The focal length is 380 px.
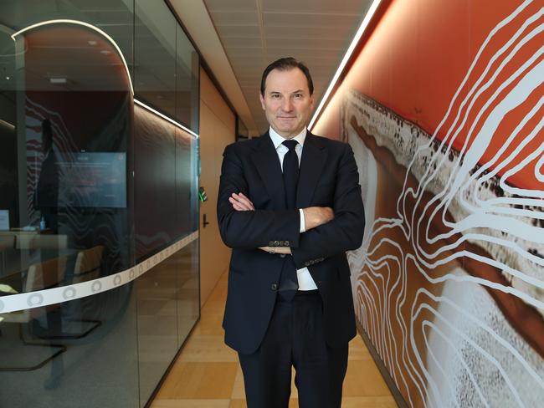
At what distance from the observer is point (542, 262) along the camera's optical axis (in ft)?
4.24

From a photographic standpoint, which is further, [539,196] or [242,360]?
[242,360]

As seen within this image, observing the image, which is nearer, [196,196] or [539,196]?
[539,196]

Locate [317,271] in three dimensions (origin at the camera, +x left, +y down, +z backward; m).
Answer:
(-0.18, 0.27, -1.50)

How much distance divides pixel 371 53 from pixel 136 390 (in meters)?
3.46

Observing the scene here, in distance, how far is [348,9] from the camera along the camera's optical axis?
3.37 m

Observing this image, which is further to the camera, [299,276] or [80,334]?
[80,334]

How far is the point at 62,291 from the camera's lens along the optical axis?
6.34 ft

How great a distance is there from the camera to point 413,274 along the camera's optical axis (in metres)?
2.54

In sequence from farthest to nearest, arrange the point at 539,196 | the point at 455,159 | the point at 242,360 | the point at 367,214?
the point at 367,214, the point at 455,159, the point at 242,360, the point at 539,196

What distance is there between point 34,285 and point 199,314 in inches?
119

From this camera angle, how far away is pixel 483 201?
5.41 ft

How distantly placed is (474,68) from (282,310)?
1403mm

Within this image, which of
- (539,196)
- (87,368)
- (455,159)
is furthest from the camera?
(87,368)

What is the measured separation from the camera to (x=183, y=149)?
149 inches

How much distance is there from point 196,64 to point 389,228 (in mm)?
2918

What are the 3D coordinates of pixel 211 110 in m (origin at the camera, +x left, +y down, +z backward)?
(0.90, -1.39, -5.66)

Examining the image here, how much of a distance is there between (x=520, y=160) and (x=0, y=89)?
2.12m

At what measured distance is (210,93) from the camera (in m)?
5.59

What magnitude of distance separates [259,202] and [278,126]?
33cm

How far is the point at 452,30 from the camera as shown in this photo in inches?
78.9

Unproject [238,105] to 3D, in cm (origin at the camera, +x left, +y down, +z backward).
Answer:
(67, -198, -766)

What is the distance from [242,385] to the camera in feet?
10.1
